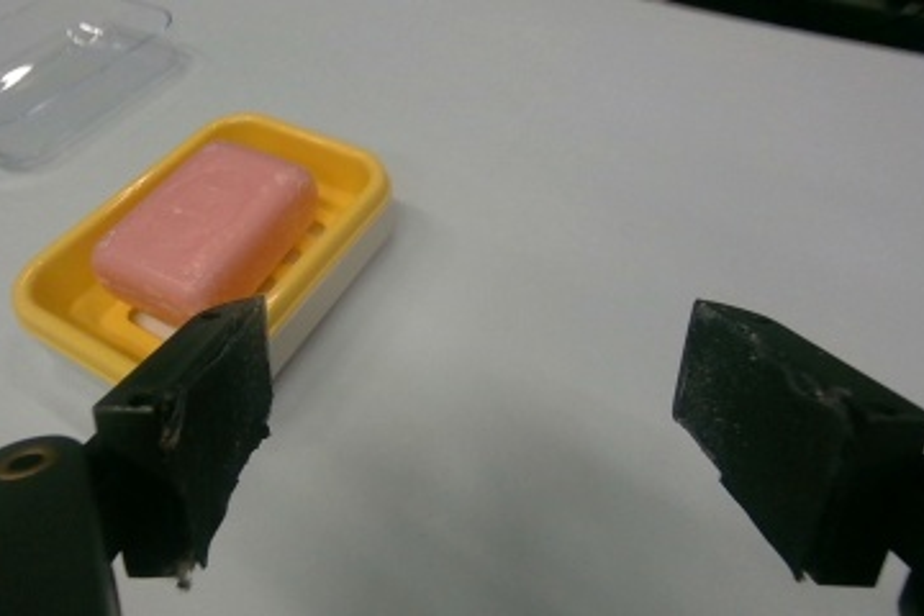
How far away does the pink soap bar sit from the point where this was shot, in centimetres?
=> 19.1
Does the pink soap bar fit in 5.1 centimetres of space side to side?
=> no
